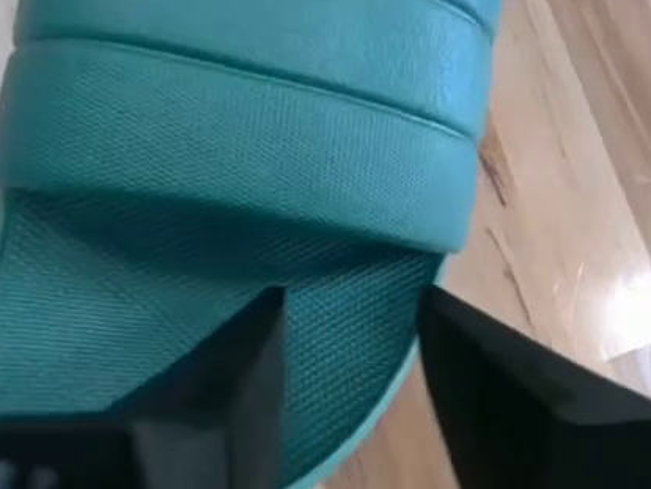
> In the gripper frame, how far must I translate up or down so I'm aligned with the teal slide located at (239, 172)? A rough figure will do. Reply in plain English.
You need 33 mm up.
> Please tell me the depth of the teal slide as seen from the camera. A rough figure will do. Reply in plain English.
Maybe 86 mm.
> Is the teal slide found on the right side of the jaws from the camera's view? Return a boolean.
false
